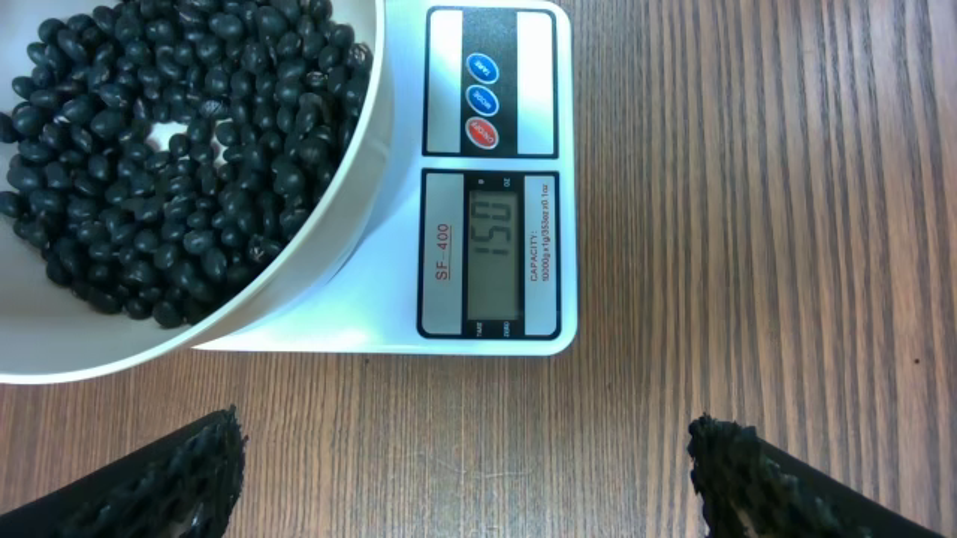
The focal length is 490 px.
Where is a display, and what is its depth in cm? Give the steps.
Location: (494, 203)
Edges: (493, 320), (495, 192)
Span in pixels = sqrt((495 - 493)**2 + (320 - 192)**2) = 128 px
True span ~ 5.1 cm
Depth = focal length * true span / span in pixels = 490 * 5.1 / 128 = 19.5 cm
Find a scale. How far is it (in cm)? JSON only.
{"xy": [453, 284], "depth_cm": 19.0}
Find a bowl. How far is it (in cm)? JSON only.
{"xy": [65, 342], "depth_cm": 14.0}
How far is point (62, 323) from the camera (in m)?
0.153
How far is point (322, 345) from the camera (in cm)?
18.9
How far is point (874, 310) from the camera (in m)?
0.196
